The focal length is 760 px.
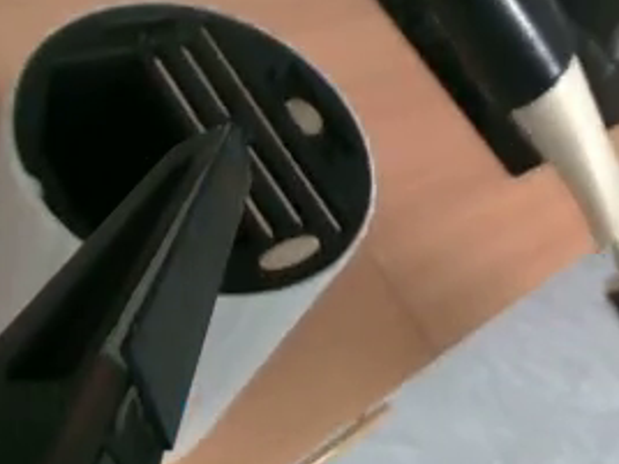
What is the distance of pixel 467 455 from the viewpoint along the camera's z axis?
141.3cm

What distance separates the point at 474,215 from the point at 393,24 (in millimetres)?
217

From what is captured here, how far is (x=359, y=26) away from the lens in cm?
70.2

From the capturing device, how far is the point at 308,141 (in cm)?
32.7

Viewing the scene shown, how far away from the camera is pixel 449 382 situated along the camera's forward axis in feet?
4.83

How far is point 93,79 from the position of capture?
302 millimetres

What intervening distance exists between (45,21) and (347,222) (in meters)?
0.35

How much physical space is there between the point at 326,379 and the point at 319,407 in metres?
0.02

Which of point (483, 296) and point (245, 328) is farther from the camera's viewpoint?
point (483, 296)

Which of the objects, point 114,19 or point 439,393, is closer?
point 114,19

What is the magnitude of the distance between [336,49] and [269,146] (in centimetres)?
38.6

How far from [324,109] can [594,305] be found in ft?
5.14

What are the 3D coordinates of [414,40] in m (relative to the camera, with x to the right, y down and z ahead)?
(0.102, -0.188, 0.717)

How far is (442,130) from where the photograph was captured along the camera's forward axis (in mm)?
682

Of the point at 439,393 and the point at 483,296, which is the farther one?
the point at 439,393

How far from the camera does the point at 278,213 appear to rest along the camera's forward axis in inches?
11.77

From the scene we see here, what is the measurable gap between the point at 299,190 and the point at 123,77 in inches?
3.14

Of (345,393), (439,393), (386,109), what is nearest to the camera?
(345,393)

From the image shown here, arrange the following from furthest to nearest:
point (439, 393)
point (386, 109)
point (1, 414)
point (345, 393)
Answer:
1. point (439, 393)
2. point (386, 109)
3. point (345, 393)
4. point (1, 414)

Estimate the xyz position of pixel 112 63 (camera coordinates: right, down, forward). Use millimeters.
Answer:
(-74, -66, 308)

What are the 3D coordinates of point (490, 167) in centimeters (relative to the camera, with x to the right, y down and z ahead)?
(17.0, -6.1, 68.5)

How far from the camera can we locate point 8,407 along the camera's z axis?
0.271ft

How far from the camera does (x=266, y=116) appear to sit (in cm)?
32.5
